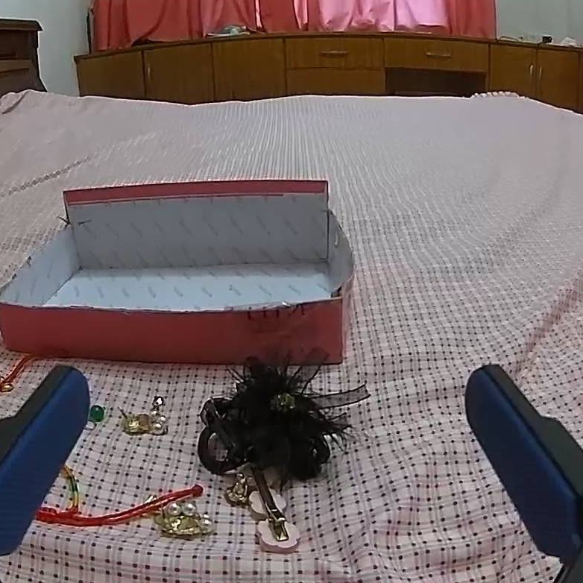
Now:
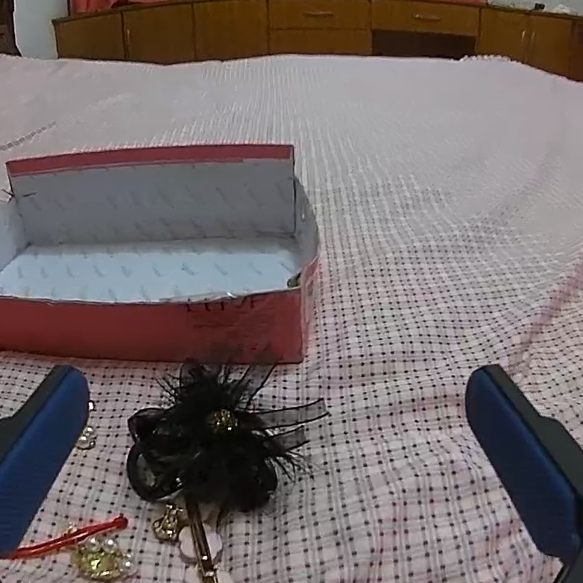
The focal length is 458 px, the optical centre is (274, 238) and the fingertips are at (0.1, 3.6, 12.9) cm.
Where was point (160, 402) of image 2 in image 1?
[223, 396]
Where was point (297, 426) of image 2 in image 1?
[344, 408]
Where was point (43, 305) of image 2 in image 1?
[117, 313]
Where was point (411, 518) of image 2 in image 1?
[440, 475]
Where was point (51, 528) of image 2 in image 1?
[133, 499]
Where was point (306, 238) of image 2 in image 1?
[338, 262]
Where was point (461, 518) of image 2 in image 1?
[480, 475]
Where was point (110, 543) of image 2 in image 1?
[190, 506]
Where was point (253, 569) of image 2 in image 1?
[313, 520]
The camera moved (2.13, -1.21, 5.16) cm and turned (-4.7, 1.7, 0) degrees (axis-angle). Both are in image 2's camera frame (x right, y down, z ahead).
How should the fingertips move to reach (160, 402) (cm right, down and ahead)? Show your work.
Match in image 1: (223, 396)
Lens distortion: too large to triangulate
Depth ≈ 23.5 cm
Right of the camera ≈ -6.2 cm
Down from the camera ≈ 9.0 cm
From the fingertips = (right, down, depth) - fingertips = (-6.2, 9.0, 23.5) - (0.1, 3.6, 12.9) = (-6.3, 5.4, 10.6) cm
If I closed now, would that point be between the fingertips? no
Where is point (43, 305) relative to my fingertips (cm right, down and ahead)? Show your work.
Match in image 1: (117, 313)
Lens distortion: too large to triangulate
Depth ≈ 24.2 cm
Right of the camera ≈ -13.5 cm
Down from the camera ≈ 3.9 cm
From the fingertips = (right, down, depth) - fingertips = (-13.5, 3.9, 24.2) - (0.1, 3.6, 12.9) = (-13.6, 0.3, 11.3) cm
If I closed now, would that point be between the fingertips? no
